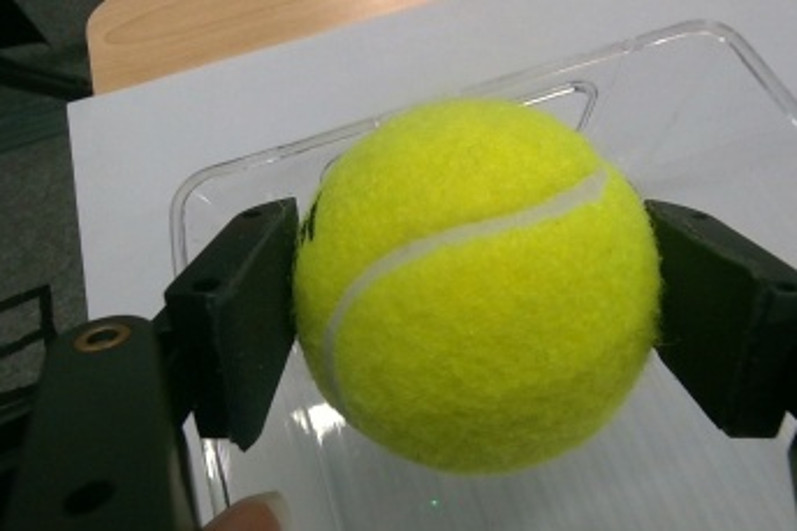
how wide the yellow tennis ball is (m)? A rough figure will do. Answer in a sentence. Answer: The yellow tennis ball has a width of 0.07 m.
